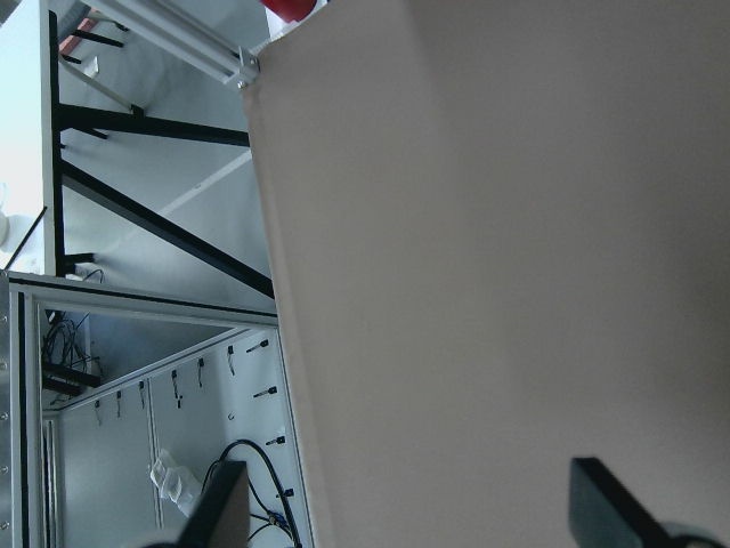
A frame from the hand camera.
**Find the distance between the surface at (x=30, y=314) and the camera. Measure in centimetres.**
84.4cm

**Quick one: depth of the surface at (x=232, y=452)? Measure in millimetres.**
1365mm

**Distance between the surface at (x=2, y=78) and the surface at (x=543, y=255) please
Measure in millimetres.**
1230mm

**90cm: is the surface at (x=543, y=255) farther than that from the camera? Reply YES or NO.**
NO

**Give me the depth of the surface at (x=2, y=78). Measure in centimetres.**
111.9cm

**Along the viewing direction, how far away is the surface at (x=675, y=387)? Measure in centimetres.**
32.4cm

